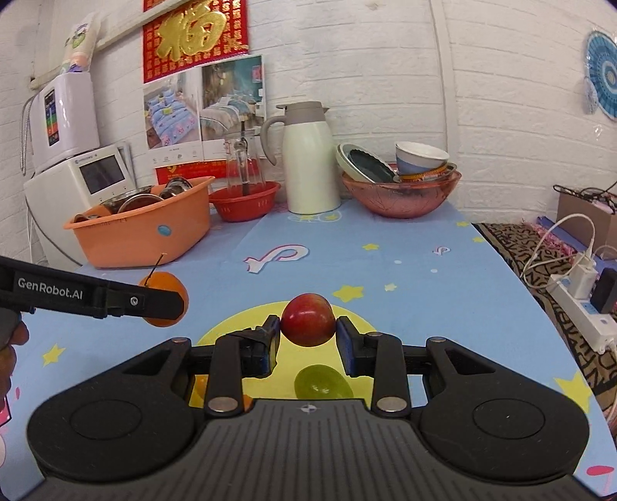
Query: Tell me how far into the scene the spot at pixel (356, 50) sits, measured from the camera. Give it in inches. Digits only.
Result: 22.7
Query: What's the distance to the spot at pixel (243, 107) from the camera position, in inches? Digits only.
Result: 26.2
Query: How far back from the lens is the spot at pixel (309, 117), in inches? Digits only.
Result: 23.0
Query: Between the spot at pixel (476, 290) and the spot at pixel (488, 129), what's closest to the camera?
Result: spot at pixel (476, 290)
